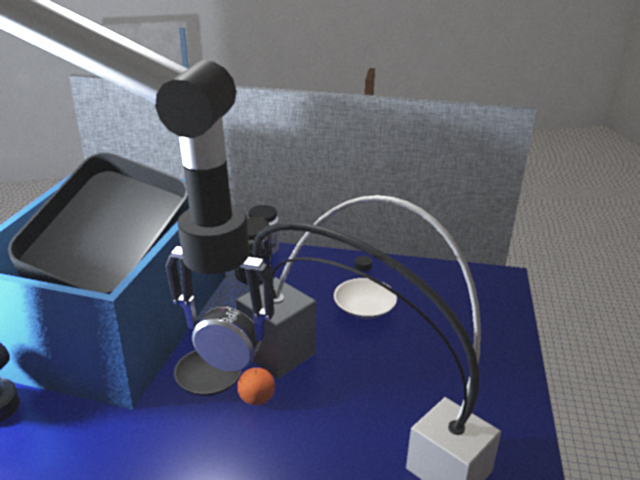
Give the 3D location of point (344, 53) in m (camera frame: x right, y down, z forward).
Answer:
(0.135, -1.029, 3.628)

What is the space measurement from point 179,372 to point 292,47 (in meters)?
2.72

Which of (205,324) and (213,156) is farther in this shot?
(205,324)

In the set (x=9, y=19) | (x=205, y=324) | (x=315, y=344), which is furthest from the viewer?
(x=315, y=344)

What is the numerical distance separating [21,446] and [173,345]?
0.969 ft

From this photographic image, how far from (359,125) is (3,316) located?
0.98m

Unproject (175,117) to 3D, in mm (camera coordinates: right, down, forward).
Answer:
(-146, -124, 664)

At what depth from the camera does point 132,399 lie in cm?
107.0

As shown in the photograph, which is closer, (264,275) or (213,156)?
(213,156)

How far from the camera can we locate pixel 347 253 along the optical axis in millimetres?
1493

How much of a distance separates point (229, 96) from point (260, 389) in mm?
539

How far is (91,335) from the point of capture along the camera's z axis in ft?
3.32

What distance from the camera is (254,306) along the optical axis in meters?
0.80

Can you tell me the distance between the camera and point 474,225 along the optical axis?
5.868 ft

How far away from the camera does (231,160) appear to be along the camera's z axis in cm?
181.0

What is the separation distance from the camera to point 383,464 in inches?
39.03

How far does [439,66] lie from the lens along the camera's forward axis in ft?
12.54
